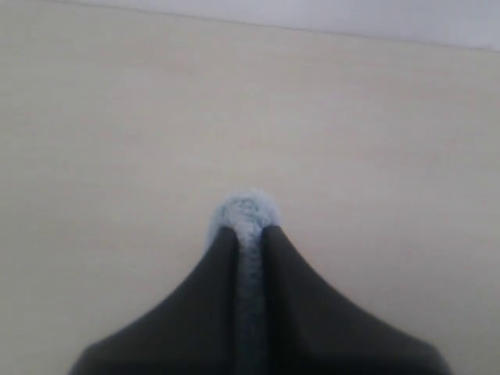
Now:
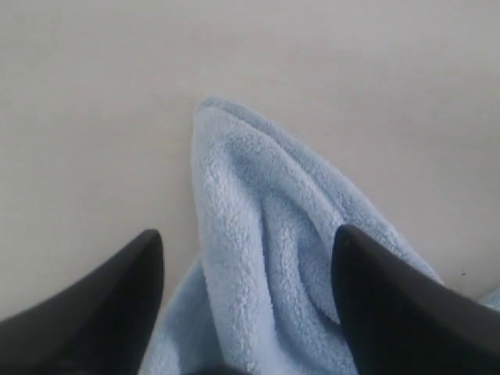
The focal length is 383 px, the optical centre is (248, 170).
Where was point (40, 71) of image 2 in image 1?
out of view
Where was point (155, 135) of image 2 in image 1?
[103, 229]
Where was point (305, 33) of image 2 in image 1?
[235, 127]
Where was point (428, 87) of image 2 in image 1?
[340, 167]
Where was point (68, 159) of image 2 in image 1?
[20, 260]
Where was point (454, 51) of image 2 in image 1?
[359, 134]
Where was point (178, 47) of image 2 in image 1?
[124, 147]
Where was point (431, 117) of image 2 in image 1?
[344, 193]
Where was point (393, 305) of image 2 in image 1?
on the gripper
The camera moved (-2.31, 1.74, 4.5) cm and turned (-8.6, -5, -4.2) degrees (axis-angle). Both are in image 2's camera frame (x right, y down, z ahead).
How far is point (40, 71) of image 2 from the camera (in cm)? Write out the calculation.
Same point in image 1: out of view, so can't triangulate
Depth ≈ 29.1 cm
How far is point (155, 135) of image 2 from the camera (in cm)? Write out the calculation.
Same point in image 1: (103, 229)
Lens distortion: small
With the camera's turn undone = (103, 229) rotated by (8.6, 5, 4.2) degrees = (140, 161)
Shift in y = 161 − 135 = 26 px
Pixels from centre = 161 − 170 = -9 px
Depth = (focal length × move down − pixels from centre × move ahead) / shift = (383 × 1.74 − (-9) × 4.5) / 26 = (666.42 − (-40.5)) / 26 = 706.92 / 26 = 27.2 cm
